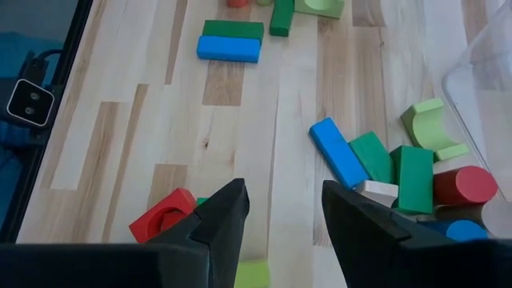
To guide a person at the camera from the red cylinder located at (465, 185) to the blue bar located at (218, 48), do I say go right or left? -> Left
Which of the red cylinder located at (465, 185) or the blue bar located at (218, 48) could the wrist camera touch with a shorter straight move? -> The red cylinder
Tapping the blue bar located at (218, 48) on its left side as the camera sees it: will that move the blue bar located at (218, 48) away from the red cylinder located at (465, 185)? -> No
